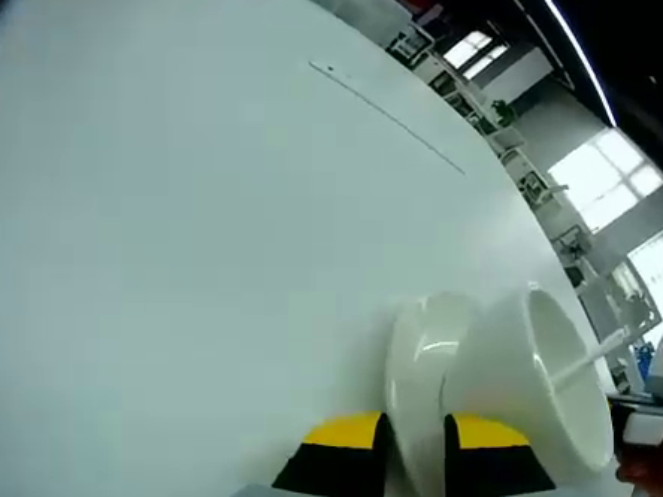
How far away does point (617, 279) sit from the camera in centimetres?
119.3

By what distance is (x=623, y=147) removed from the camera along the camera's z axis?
3237 millimetres

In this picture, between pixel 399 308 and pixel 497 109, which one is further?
pixel 497 109

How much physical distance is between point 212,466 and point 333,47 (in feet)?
1.82

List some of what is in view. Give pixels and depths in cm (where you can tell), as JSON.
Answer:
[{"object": "white ceramic cup", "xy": [541, 378], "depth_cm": 7.8}, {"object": "round white saucer", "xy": [421, 370]}, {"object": "broad white tabletop", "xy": [160, 229], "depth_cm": 11.8}, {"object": "thin white spoon", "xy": [596, 352]}]

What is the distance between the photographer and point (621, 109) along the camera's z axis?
9.395 feet

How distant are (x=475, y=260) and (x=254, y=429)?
0.26 m

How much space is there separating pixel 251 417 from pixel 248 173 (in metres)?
0.12

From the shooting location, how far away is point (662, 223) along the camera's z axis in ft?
8.08

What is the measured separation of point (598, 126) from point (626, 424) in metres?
5.98

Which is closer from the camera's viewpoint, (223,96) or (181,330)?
(181,330)

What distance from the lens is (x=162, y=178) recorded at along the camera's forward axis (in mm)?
131

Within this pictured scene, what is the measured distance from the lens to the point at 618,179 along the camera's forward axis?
3.25 m

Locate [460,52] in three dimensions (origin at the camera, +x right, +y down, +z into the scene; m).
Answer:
(2.390, -4.166, 5.241)

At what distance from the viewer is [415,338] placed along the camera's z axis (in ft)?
0.46

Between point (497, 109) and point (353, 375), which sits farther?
point (497, 109)

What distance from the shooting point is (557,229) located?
3.92 m

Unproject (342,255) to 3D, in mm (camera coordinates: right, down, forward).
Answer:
(6, 4, 175)
